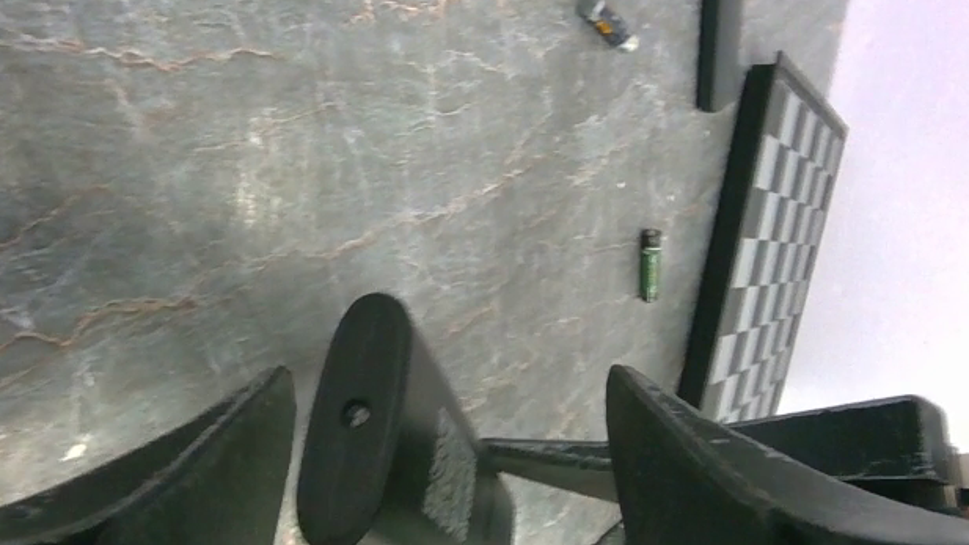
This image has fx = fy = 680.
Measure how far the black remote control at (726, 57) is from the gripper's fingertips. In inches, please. Close to 12.8 in.
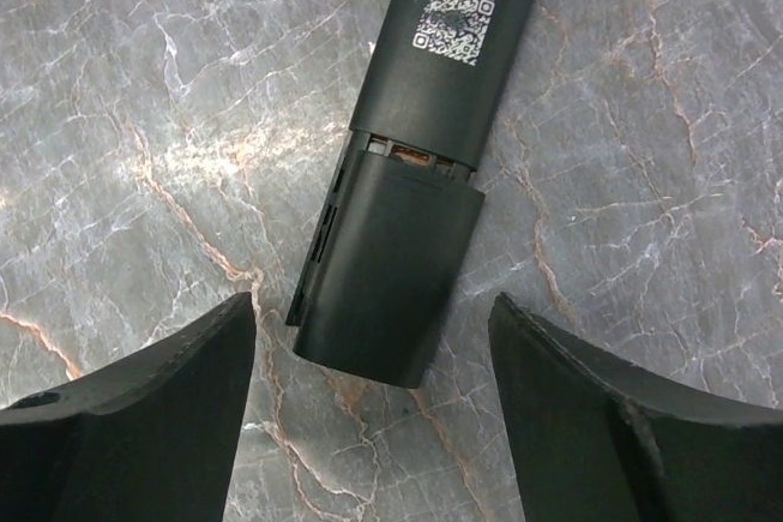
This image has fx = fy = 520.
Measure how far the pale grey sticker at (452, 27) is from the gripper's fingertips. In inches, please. Close to 3.2 in.
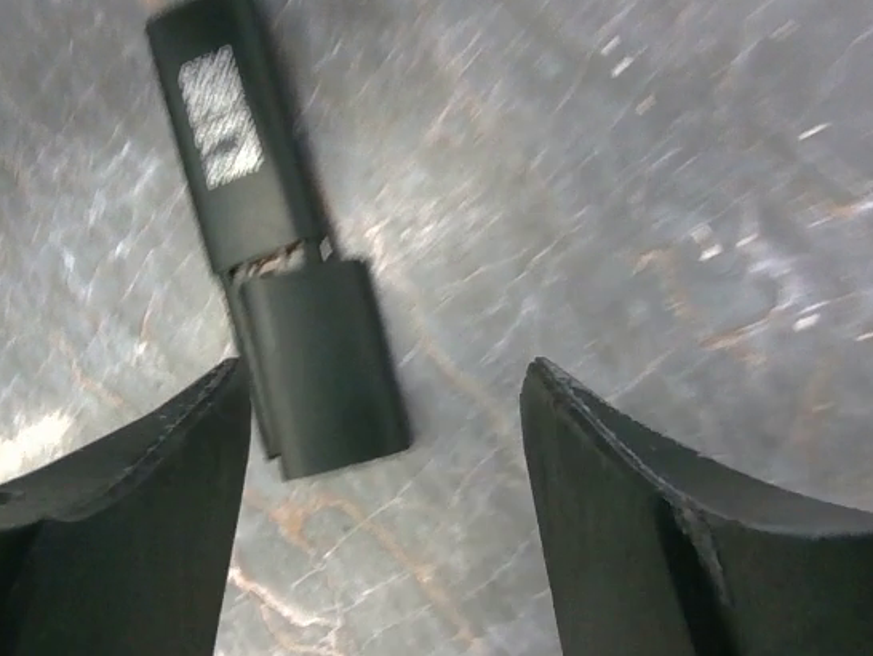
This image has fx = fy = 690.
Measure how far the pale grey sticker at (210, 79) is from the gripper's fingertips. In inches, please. Close to 4.9 in.
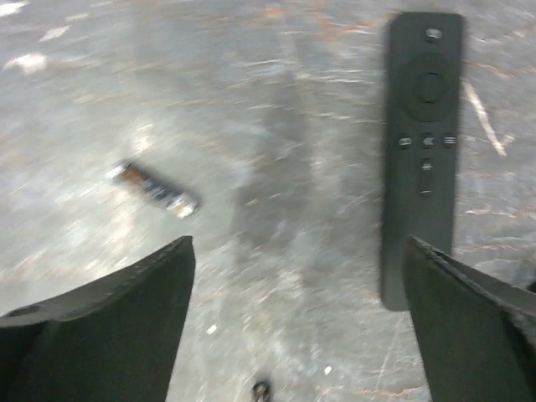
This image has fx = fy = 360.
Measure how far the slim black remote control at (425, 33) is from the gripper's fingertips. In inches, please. Close to 4.6 in.
